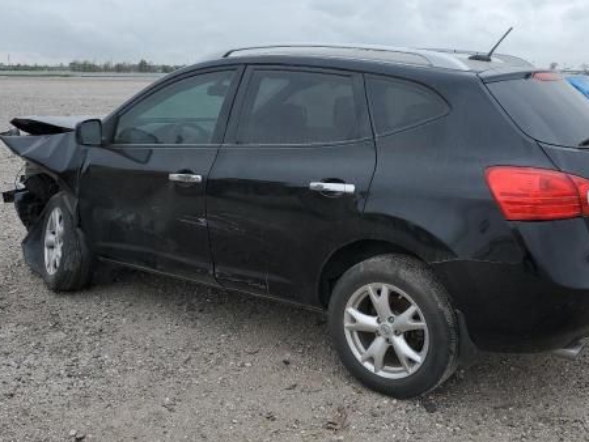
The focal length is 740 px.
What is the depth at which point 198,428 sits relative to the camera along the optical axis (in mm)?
3640

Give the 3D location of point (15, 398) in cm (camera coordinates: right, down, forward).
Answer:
(-146, 93, 398)

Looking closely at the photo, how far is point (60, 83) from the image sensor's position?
5206 cm

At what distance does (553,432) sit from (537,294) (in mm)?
743

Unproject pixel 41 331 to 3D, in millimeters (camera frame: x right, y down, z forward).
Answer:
(-1623, 712, 4884)

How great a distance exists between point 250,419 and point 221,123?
1.76 metres

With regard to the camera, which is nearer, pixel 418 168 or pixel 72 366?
pixel 418 168

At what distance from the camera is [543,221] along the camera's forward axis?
3.29 m

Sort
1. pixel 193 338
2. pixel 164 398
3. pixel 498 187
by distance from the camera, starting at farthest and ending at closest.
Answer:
1. pixel 193 338
2. pixel 164 398
3. pixel 498 187

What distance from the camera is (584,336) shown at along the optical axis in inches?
140

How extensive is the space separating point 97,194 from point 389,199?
238 cm

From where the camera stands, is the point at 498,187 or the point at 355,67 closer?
the point at 498,187

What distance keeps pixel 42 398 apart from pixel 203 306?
4.89ft

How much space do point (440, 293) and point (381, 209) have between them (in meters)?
0.50

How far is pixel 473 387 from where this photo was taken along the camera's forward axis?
3985 mm

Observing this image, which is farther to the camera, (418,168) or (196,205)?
(196,205)

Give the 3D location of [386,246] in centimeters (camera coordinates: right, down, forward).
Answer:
(47, 13, 378)

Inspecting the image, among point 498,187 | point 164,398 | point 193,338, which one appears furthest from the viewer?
point 193,338

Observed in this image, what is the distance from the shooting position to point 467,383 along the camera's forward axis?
4026mm

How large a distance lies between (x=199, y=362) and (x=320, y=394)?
2.69 ft

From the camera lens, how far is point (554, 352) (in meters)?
3.55

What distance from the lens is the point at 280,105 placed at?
4252 mm

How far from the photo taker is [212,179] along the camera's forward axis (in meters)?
4.38
